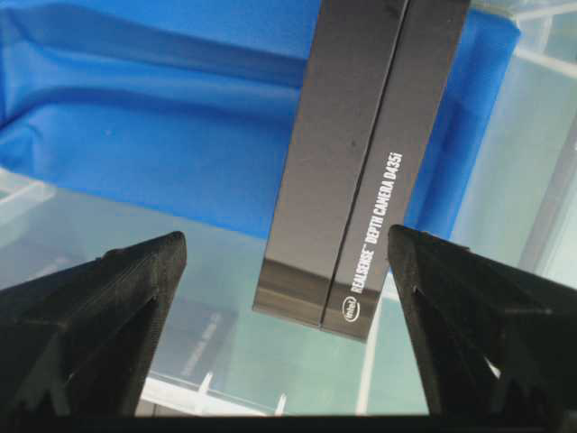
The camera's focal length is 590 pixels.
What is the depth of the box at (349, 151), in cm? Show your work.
True size ≈ 5.0 cm
Opposite edges: (292, 135), (416, 171)
Size in pixels = √((416 − 292)² + (171 − 135)²) = 129 px
Depth = focal length × true size / size in pixels = 590 × 5.0 / 129 = 22.9 cm
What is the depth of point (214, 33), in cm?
30.9
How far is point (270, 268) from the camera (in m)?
0.25
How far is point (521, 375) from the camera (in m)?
0.09
